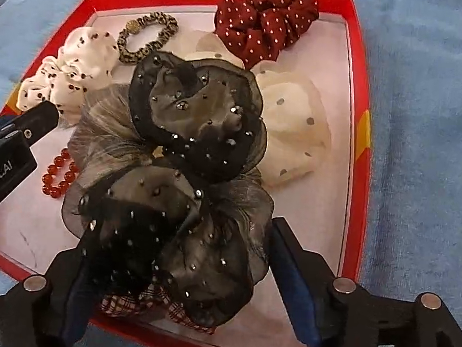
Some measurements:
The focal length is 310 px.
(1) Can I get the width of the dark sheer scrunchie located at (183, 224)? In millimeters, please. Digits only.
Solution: 70
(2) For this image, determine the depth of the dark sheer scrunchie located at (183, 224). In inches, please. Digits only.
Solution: 3.6
